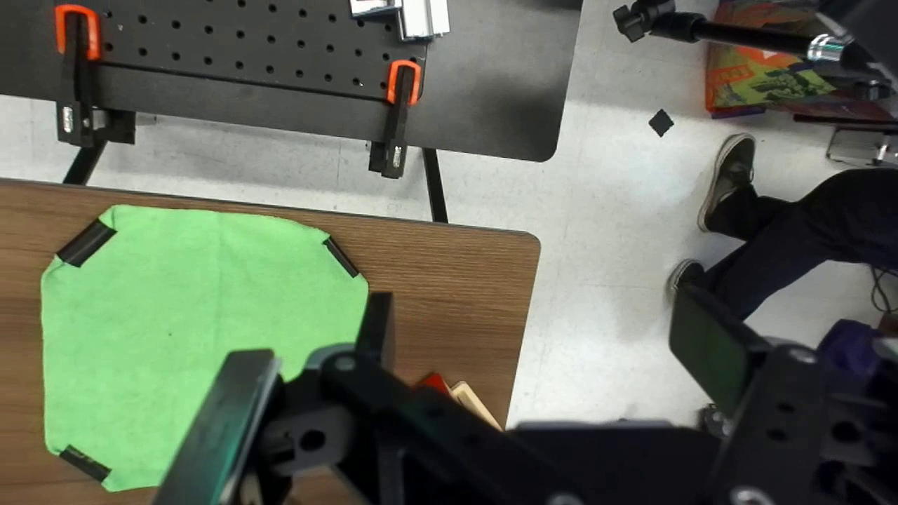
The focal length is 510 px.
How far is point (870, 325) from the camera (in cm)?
166.1
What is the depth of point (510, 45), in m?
0.496
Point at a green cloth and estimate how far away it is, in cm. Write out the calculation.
Position in the image: (189, 308)
Opposite edges: (44, 411), (302, 224)
Size in pixels = sqrt((302 - 44)^2 + (411 - 224)^2) = 319 px
True size: about 30.1 cm
Distance = focal length * true size / size in pixels = 510 * 30.1 / 319 = 48.1 cm
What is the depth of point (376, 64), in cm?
46.4
